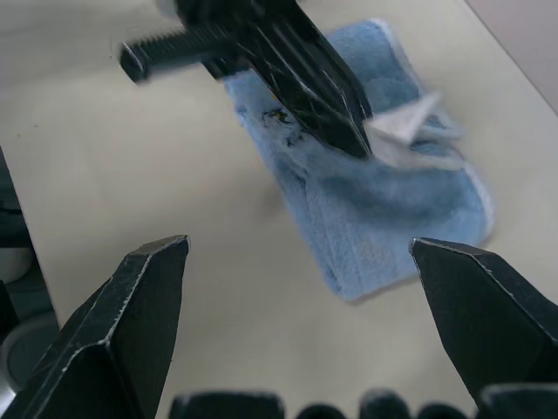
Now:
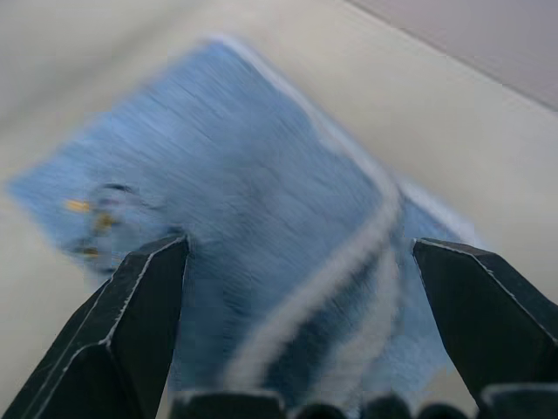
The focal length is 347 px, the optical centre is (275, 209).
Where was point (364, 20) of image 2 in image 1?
[460, 26]
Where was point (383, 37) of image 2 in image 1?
[468, 45]
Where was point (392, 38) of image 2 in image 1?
[475, 49]
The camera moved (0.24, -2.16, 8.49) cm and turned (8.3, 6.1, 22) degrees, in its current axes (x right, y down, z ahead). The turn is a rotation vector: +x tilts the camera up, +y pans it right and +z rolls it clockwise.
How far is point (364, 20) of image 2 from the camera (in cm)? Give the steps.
Same point in image 1: (460, 26)
Lens distortion: small
Without the rotation = (460, 26) rotated by (-8.3, -6.1, -22) degrees = (342, 48)
Disparity in y = 48 - 20 = 28 px
Pixels from centre = 48 - 209 = -161 px
Depth = (focal length * move down - pixels from centre * move ahead) / disparity = (347 * (-2.16) - (-161) * 8.49) / 28 = (-749.52 - (-1366.89)) / 28 = 617.37 / 28 = 22.0 cm
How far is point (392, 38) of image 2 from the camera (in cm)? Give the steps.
Same point in image 1: (475, 49)
Lens distortion: small
Without the rotation = (475, 49) rotated by (-8.3, -6.1, -22) degrees = (362, 62)
Disparity in x = 362 - 392 = -30 px
Pixels from centre = 362 - 275 = 87 px
Depth = (focal length * move right - pixels from centre * move ahead) / disparity = (347 * 0.24 - 87 * 8.49) / (-30) = (83.28 - 738.63) / (-30) = -655.35 / (-30) = 21.8 cm
